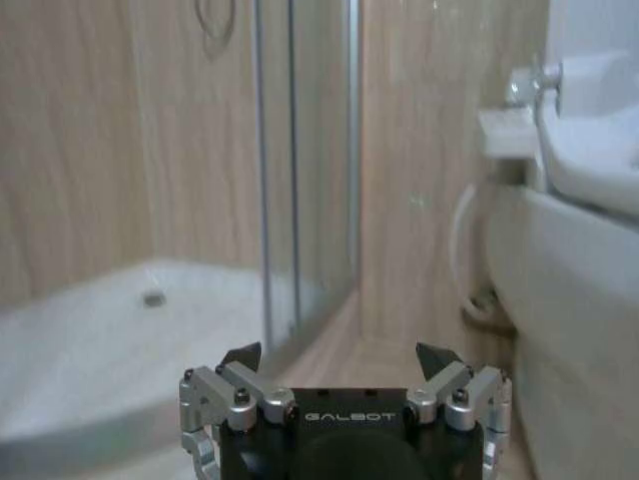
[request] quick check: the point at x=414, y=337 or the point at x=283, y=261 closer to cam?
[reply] the point at x=283, y=261
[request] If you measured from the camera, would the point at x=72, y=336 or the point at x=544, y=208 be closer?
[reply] the point at x=544, y=208
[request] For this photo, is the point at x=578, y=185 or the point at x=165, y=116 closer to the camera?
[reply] the point at x=578, y=185
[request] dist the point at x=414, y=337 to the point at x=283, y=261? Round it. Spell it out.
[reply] fifty-four centimetres
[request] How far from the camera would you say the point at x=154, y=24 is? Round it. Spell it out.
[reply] one hundred nineteen centimetres
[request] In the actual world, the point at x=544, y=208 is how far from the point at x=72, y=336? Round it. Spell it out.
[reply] one hundred thirteen centimetres
